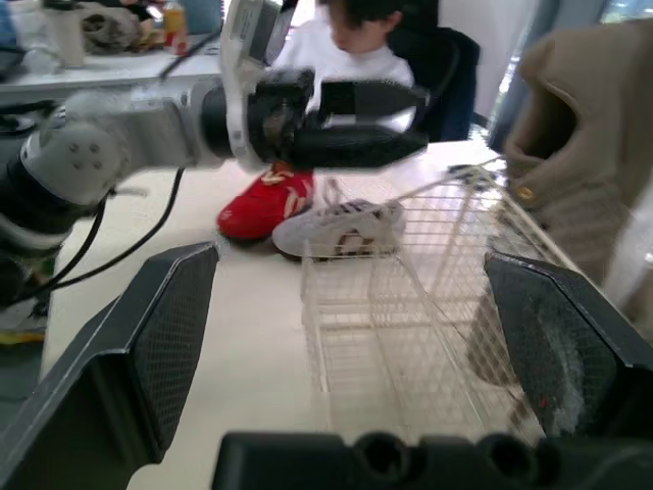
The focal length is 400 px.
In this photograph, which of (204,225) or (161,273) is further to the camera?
(204,225)

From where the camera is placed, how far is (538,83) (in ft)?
0.722

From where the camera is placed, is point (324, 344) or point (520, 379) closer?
point (520, 379)

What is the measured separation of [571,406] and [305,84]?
0.223 meters

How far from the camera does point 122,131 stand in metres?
0.253

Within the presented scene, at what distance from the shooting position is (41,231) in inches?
10.23

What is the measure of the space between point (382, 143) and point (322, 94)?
0.082 m

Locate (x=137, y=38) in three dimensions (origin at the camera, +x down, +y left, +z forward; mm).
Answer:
(-580, 535, 1112)

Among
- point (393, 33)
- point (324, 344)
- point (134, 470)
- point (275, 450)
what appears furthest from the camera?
point (393, 33)

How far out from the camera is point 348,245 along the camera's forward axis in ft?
1.550

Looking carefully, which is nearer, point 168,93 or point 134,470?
point 134,470

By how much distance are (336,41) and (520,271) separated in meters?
0.957

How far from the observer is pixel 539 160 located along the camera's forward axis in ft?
0.763

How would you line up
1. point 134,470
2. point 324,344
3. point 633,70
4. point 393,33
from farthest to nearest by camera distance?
point 393,33, point 324,344, point 633,70, point 134,470

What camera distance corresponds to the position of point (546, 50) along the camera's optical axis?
21.8cm

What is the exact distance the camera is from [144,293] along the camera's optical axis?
0.068 m

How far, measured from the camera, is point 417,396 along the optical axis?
1.084 feet

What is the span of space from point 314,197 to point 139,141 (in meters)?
0.343

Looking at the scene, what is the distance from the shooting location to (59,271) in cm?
39.7

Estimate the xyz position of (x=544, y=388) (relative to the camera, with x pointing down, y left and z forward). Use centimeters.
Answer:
(2.7, -4.1, 7.4)

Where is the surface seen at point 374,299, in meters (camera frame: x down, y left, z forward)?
(0.056, -0.049, 0.407)

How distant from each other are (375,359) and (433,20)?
847 mm

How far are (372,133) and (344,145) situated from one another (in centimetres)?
1.7
